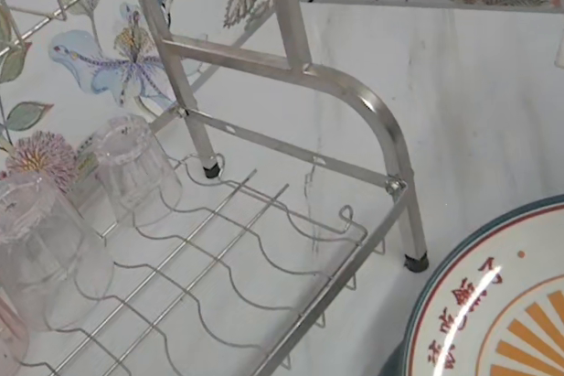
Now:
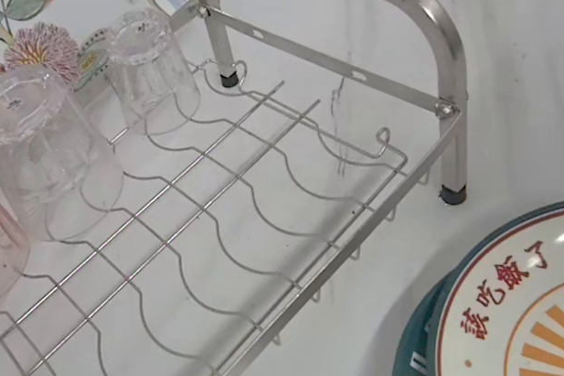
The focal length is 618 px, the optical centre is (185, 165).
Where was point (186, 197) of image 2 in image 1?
[171, 281]
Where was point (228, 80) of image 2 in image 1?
[210, 171]
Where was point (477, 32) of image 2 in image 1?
[433, 112]
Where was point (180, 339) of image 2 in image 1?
out of view
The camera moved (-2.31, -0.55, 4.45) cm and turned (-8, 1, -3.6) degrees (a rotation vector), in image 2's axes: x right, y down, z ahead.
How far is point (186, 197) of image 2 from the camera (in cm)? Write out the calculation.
In image 1: (171, 281)
Lens distortion: small, but non-square pixels can throw off triangulation
Depth by eye ~ 49.6 cm
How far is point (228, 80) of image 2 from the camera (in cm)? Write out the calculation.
In image 1: (210, 171)
Lens distortion: small, but non-square pixels can throw off triangulation
Depth by eye ~ 57.5 cm
